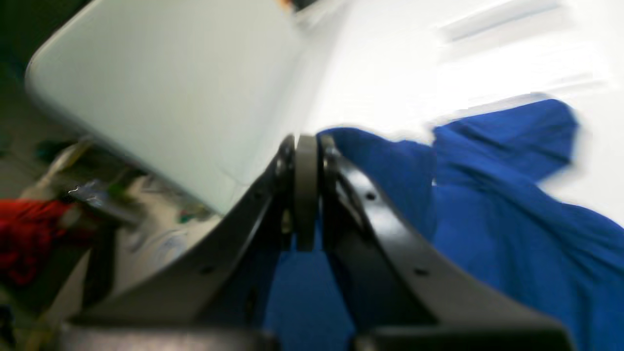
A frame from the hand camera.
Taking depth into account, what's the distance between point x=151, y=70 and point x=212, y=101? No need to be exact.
0.14 metres
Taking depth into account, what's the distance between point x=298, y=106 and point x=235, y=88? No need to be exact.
0.18 metres
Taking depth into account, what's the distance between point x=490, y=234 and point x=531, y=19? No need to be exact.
0.45 metres
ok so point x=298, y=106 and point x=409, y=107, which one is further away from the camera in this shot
point x=298, y=106
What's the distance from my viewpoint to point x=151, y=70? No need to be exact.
0.55 metres
